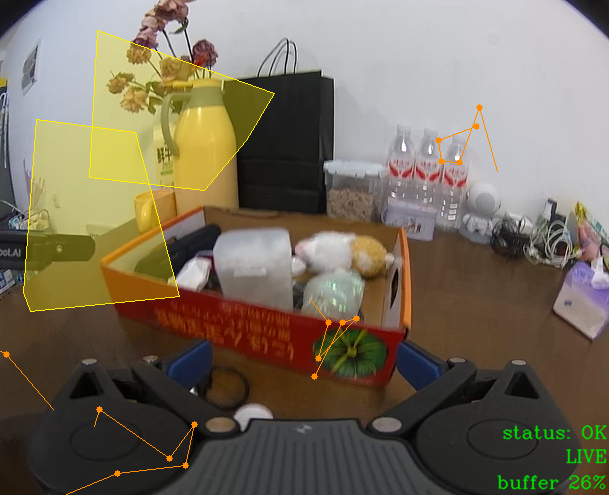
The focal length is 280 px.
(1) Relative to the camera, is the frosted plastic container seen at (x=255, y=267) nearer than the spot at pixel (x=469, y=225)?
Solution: yes
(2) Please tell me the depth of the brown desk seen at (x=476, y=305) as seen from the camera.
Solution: approx. 335 mm
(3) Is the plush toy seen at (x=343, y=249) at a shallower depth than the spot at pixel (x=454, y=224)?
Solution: yes
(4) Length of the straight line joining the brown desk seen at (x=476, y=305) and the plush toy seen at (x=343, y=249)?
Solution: approx. 211 mm
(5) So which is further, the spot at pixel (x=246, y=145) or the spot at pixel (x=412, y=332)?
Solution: the spot at pixel (x=246, y=145)
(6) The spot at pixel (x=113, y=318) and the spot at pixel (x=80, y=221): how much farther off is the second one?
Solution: approx. 819 mm
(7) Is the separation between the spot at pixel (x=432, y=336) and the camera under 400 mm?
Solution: yes
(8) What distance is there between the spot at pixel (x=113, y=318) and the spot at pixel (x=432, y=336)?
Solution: approx. 378 mm
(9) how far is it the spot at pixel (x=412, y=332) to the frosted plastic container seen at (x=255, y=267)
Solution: approx. 184 mm
